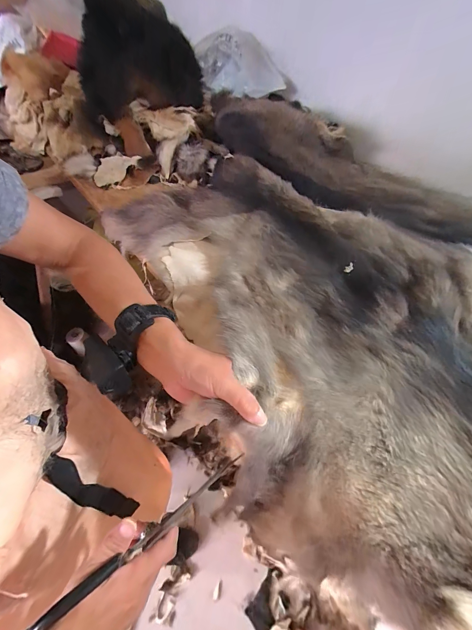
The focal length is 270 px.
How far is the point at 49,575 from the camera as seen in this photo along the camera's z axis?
0.319m

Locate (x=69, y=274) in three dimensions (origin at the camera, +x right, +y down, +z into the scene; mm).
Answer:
(-194, -48, 308)

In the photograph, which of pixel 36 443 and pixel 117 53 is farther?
pixel 117 53

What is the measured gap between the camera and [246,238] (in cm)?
44.2

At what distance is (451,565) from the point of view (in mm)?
209

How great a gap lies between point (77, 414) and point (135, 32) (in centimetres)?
80.0

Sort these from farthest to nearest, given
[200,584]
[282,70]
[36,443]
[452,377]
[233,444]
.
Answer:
[233,444] > [200,584] > [282,70] > [452,377] > [36,443]

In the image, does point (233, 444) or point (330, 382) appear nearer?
point (330, 382)

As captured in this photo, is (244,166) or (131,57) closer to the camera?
(244,166)

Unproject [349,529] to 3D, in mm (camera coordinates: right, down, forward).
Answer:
(100, 189, 240)

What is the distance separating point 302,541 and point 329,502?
5.0 cm

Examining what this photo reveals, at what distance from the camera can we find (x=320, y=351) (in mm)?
320

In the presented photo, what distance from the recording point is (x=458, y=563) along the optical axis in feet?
0.690

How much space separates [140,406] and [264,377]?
3.296ft

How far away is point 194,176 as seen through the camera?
2.058 ft

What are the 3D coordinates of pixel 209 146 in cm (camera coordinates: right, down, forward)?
(-7.2, -45.9, 72.1)

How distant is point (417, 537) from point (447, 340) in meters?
0.208

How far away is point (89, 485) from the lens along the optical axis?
330 mm

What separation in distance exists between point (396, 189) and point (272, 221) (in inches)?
11.93

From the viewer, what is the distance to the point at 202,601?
807mm

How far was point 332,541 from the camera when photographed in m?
0.247

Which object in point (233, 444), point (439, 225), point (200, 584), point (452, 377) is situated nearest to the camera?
point (452, 377)

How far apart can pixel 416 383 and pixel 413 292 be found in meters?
0.143
